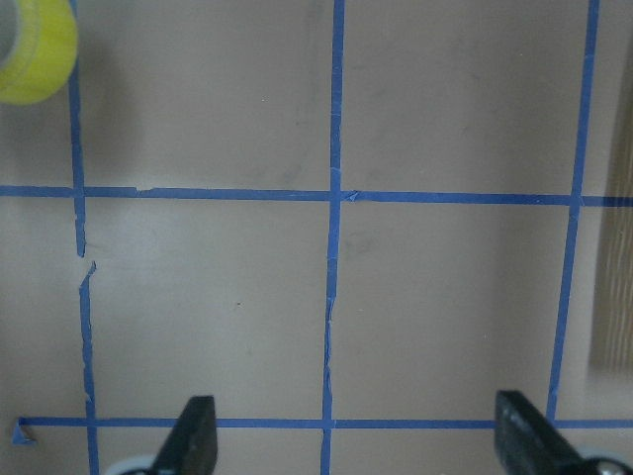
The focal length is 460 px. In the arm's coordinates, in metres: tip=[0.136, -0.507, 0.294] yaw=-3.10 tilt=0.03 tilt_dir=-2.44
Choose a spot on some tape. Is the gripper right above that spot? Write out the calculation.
Tape: pixel (38, 29)
Spot straight below the gripper: (323, 268)
Gap right in the image: about -0.212 m
Gap up in the image: about 0.199 m
Image right, in the arm's axes = (cos(yaw), sin(yaw)) = (cos(-3.10), sin(-3.10)) = (-0.999, -0.042)
Image up, in the arm's axes = (-sin(yaw), cos(yaw)) = (0.042, -0.999)
Move = gap right * image right + gap up * image up = -0.212 * (-0.999, -0.042) + 0.199 * (0.042, -0.999) = (0.220, -0.190) m
Goal = tip + move = (0.136, -0.507) + (0.220, -0.190) = (0.356, -0.697) m
Length of the move = sqrt(0.220^2 + (-0.190)^2) = 0.291 m
Lined up (within 0.02 m)? 0.291 >= 0.02, so no
